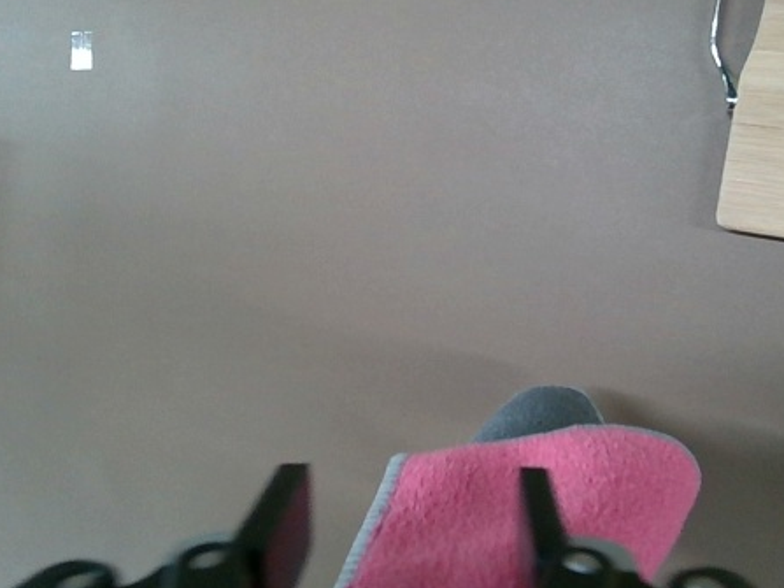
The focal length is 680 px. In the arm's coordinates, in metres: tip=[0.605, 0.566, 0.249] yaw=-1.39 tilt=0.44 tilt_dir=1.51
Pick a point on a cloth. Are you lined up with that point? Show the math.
Cloth: pixel (474, 567)
Going straight down, the gripper lands at: (432, 490)
Error right in the image: about 0.017 m
Error up in the image: about -0.011 m
Image right, in the arm's axes = (cos(yaw), sin(yaw)) = (cos(-1.39), sin(-1.39)) = (0.180, -0.984)
Image up, in the arm's axes = (-sin(yaw), cos(yaw)) = (0.984, 0.180)
Move = error right * image right + error up * image up = 0.017 * (0.180, -0.984) + (-0.011) * (0.984, 0.180) = (-0.008, -0.019) m
Target = tip + move = (0.605, 0.566) + (-0.008, -0.019) = (0.597, 0.547) m
Distance to move = sqrt((-0.008)^2 + (-0.019)^2) = 0.021 m
Lined up (within 0.02 m)? 0.021 >= 0.02, so no
